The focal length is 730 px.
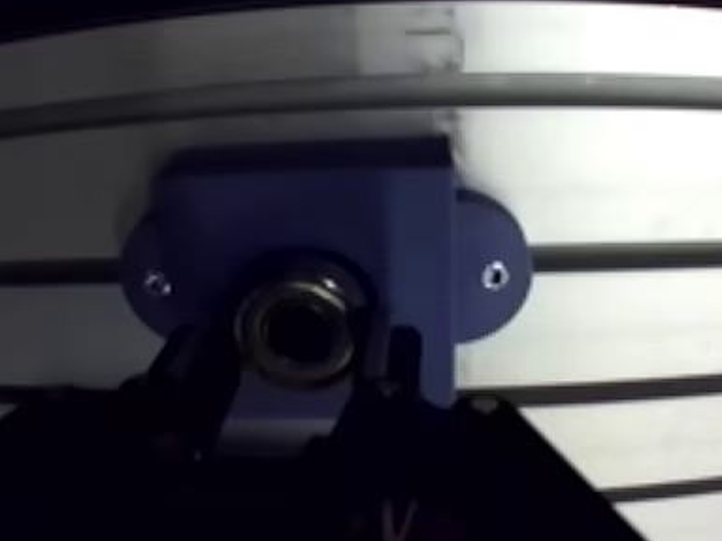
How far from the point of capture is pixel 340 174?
0.567 feet

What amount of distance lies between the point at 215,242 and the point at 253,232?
0.034 ft

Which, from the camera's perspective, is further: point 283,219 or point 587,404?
point 587,404

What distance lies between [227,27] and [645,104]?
11.4 cm

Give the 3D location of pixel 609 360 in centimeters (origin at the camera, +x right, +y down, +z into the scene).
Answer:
(7.8, 2.9, 21.9)

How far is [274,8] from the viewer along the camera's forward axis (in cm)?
17.7

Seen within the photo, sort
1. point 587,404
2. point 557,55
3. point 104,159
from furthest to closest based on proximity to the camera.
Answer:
1. point 587,404
2. point 104,159
3. point 557,55

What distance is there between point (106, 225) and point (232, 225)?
0.053 m

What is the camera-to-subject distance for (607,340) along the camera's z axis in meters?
0.215

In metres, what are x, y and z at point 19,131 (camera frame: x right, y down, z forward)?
(-0.105, -0.042, 0.201)

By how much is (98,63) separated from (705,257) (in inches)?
7.37

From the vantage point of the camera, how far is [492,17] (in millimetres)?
173

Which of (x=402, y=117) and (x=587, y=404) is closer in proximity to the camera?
(x=402, y=117)

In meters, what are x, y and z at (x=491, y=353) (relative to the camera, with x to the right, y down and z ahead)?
(0.040, 0.026, 0.220)

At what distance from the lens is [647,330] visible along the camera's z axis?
0.213m

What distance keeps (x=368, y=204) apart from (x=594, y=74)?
72 millimetres

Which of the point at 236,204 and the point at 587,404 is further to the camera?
the point at 587,404

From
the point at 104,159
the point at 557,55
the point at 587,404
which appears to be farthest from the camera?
the point at 587,404

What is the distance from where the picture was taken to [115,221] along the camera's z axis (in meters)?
0.208

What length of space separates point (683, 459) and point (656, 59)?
5.74 inches

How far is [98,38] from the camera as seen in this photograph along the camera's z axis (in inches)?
7.18

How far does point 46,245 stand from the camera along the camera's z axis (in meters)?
0.213

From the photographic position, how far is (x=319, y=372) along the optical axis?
0.594ft
